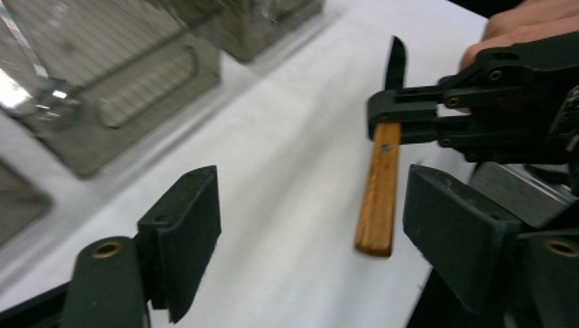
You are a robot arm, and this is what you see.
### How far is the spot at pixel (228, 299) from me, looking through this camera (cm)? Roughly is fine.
19 centimetres

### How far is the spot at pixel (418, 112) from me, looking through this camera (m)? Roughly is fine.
0.17 metres

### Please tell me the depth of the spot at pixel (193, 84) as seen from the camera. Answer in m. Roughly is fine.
0.25 metres

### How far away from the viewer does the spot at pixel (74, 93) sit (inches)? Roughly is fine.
7 inches

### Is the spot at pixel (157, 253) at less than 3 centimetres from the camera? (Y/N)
N

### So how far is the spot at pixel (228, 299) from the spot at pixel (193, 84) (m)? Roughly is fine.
0.17 metres

